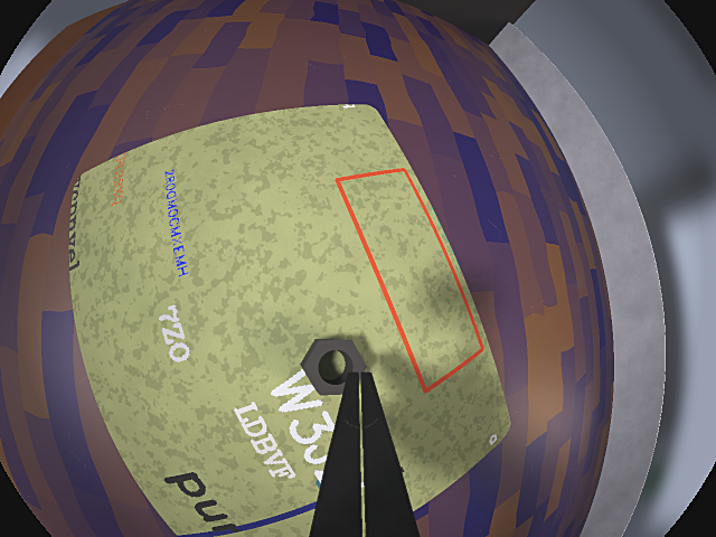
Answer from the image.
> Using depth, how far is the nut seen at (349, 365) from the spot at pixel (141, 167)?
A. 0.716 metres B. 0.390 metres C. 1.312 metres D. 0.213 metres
D
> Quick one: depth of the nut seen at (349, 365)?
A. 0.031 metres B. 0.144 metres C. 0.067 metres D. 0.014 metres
B
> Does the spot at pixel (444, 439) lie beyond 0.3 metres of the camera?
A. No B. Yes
A
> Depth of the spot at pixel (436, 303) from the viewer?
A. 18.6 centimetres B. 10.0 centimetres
A
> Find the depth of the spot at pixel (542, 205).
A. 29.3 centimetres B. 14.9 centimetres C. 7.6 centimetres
A
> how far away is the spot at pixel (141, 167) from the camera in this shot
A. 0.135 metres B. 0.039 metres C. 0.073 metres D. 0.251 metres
A
